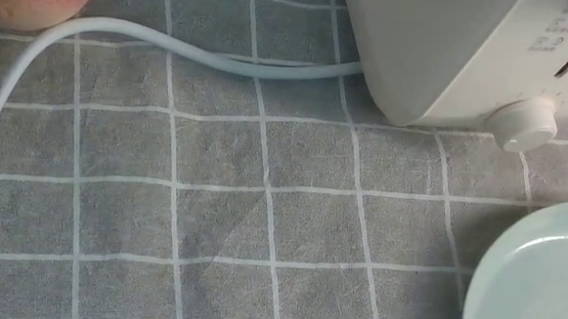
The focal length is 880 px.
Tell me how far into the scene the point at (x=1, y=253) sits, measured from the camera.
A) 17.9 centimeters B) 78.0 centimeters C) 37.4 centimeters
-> C) 37.4 centimeters
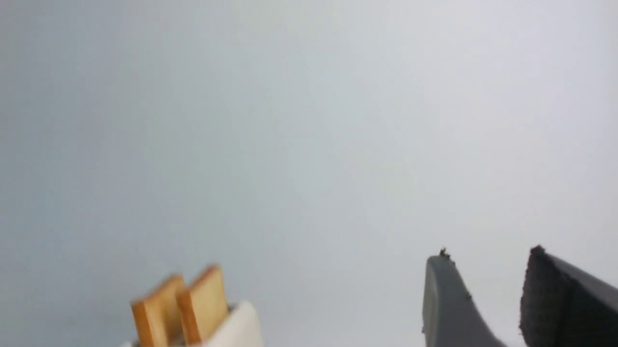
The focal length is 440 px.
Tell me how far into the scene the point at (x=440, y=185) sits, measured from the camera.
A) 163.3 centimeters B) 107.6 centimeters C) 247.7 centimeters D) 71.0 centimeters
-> D) 71.0 centimeters
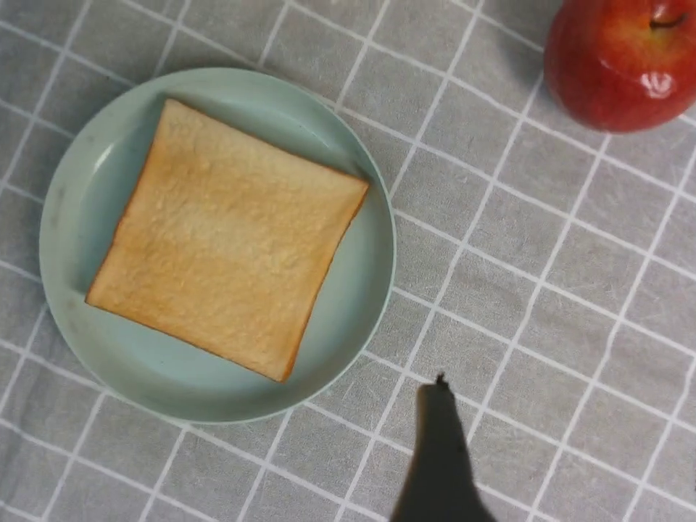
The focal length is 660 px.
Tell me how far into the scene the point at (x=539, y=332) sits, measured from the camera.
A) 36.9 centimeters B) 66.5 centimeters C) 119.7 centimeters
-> A) 36.9 centimeters
